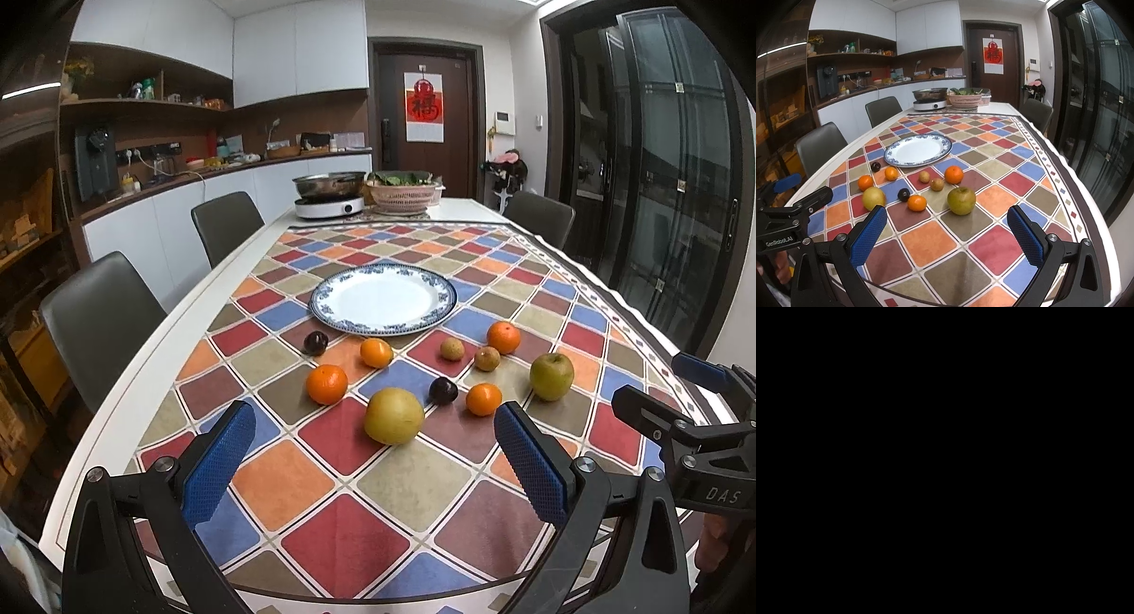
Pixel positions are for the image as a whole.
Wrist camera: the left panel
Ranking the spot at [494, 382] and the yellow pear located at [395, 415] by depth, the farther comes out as the spot at [494, 382].
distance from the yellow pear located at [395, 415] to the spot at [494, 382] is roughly 5.3in
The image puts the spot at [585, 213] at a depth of 66.5in.
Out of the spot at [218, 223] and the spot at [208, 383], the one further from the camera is the spot at [218, 223].
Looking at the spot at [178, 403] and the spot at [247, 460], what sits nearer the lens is the spot at [247, 460].
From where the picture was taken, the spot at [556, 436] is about 8.6in away.
